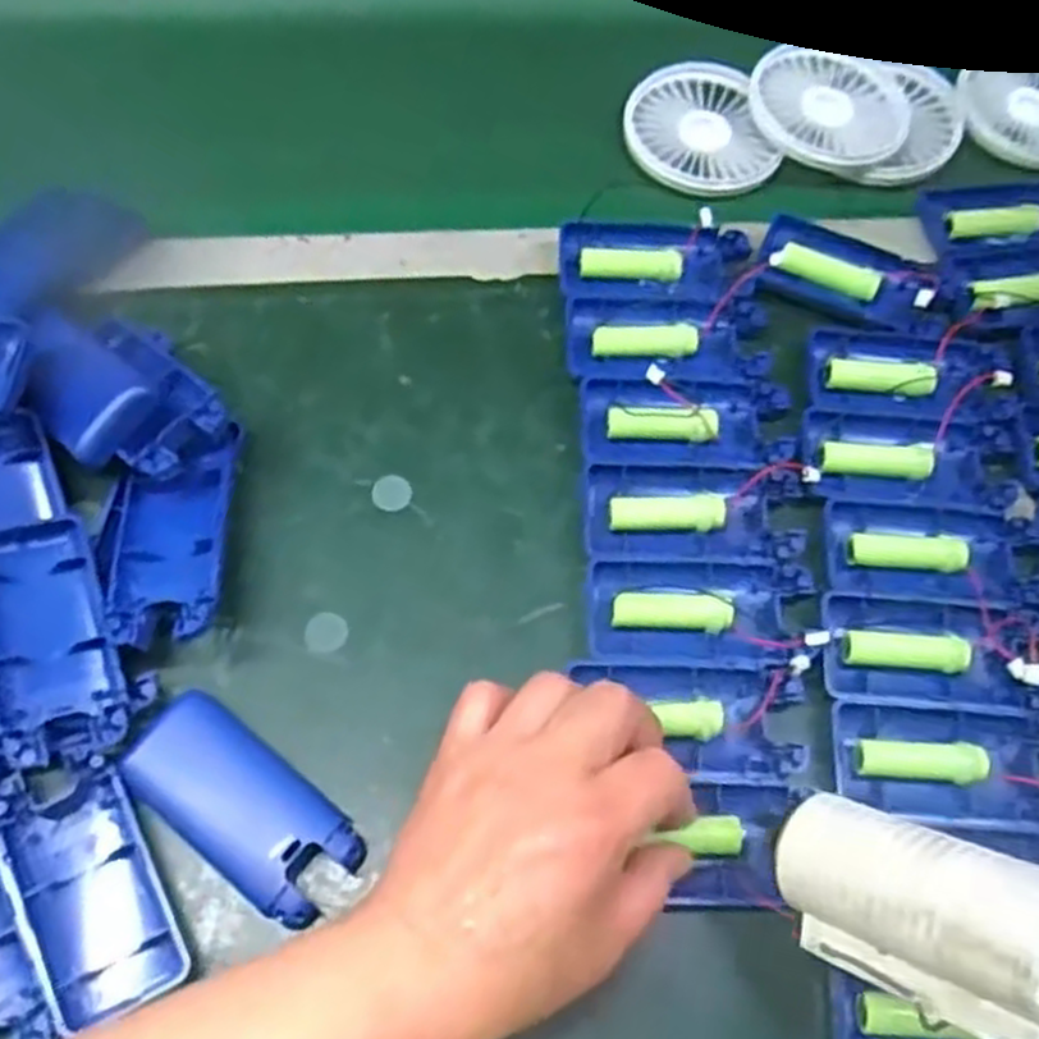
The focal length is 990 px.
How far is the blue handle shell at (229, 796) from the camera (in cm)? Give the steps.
Endpoints: (136, 739), (322, 911)
Actual size ≈ 9.5 cm
Apparent size = √((322 - 136)² + (911 - 739)²) = 253 px
Distance from the camera = focal length × actual size / apparent size = 990 × 9.5 / 253 = 37.2 cm
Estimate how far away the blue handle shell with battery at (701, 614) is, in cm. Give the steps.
Endpoints: (586, 590), (814, 590)
Actual size ≈ 9.5 cm
Apparent size = 814 - 586 = 228 px
Distance from the camera = focal length × actual size / apparent size = 990 × 9.5 / 228 = 41.2 cm
